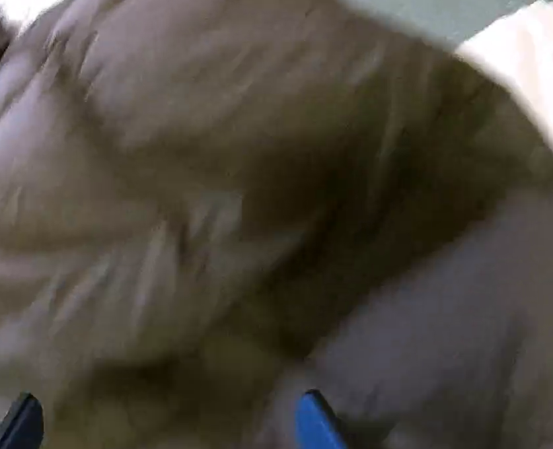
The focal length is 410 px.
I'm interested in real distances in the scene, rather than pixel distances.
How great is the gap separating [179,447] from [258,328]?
0.055 metres

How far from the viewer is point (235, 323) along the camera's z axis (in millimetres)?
154

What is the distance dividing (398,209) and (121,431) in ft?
0.466

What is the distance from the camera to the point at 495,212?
0.146 metres

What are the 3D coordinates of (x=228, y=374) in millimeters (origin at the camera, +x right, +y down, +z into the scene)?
(-17, 56, 145)

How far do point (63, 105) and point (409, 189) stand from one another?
0.151 metres

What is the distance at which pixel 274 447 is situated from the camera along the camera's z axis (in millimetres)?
126

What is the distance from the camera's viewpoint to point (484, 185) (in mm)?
151

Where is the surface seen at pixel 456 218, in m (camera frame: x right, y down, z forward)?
(0.071, -0.005, 0.149)

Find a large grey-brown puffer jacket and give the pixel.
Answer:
[178,230]

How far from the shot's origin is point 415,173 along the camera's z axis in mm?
159

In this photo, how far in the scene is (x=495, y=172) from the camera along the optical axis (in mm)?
153

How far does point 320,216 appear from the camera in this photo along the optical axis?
0.159 meters

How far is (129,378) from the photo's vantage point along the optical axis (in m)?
0.150

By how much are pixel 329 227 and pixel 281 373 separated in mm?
59
